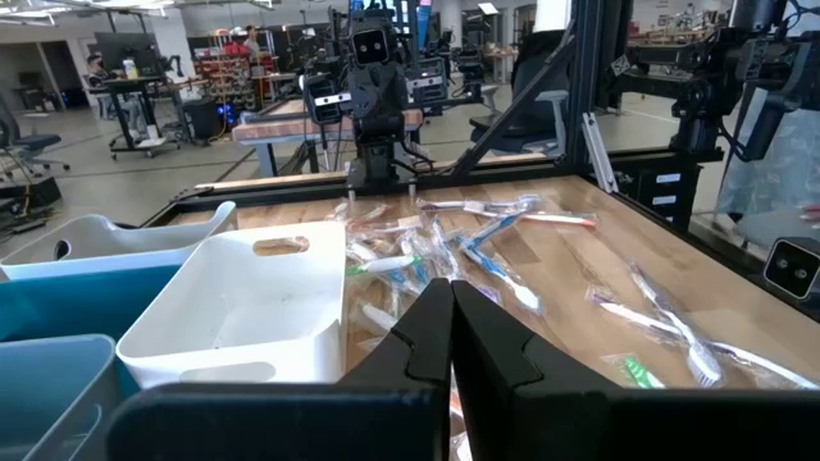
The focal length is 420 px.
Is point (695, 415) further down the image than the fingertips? Yes.
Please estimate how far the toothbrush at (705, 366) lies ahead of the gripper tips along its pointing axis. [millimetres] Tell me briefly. It's 144 millimetres.
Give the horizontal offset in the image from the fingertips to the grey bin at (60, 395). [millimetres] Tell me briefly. It comes to 253 millimetres left.
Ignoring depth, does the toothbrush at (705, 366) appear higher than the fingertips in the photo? No.
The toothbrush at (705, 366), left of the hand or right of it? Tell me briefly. I'd say right.
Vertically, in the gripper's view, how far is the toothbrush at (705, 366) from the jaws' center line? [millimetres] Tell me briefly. Nudge it 131 millimetres down.
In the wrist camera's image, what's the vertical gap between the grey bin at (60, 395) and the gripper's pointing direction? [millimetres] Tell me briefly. I'd say 146 millimetres down.
